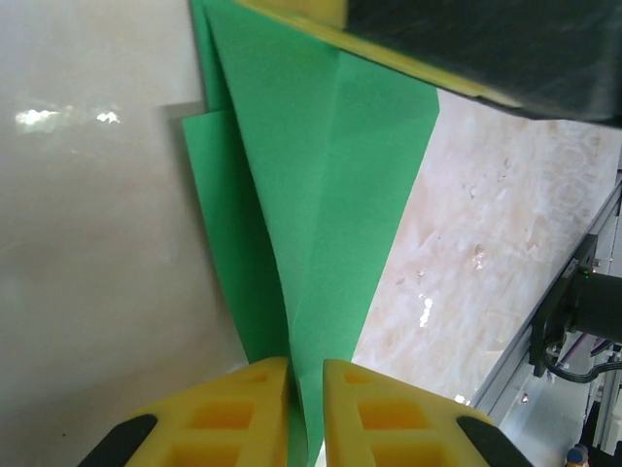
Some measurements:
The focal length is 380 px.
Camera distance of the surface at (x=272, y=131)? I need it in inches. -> 3.6 in
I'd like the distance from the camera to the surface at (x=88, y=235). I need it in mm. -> 71 mm
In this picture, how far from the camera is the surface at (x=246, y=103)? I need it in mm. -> 86 mm
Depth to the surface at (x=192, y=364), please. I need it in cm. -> 9.2 cm
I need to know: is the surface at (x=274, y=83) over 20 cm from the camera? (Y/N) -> N
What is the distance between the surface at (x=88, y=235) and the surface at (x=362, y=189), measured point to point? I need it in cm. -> 7.9 cm
